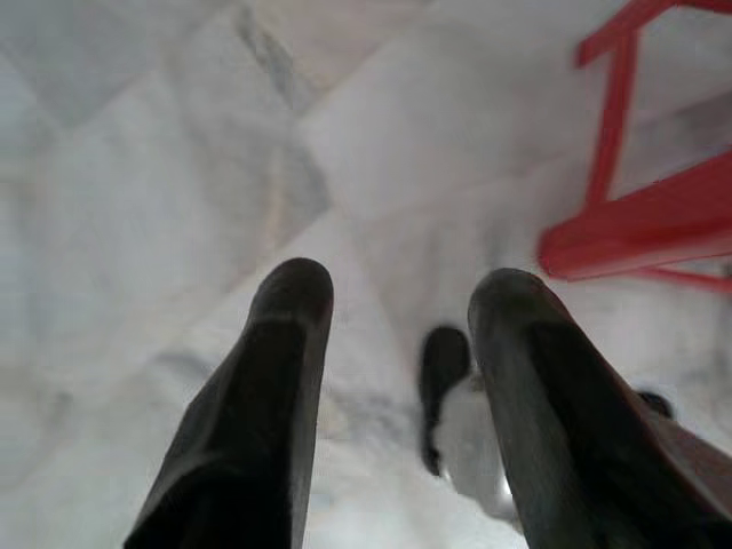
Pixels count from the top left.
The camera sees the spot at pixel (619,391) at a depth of 7 cm.
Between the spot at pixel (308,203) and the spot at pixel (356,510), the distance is 42 cm.
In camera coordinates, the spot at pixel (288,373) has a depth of 7 cm.
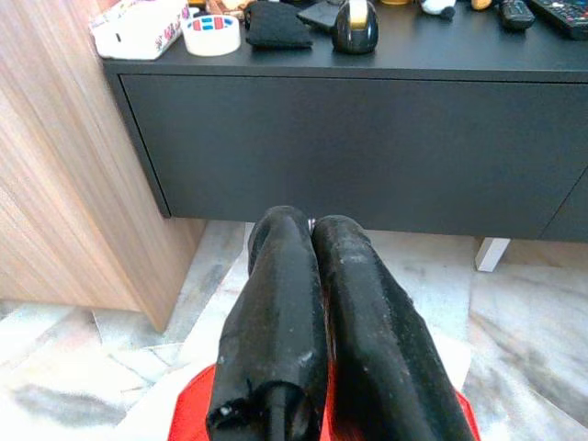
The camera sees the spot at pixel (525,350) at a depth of 79 cm.
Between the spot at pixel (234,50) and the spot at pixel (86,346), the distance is 71 cm.
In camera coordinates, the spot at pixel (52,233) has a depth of 62 cm.
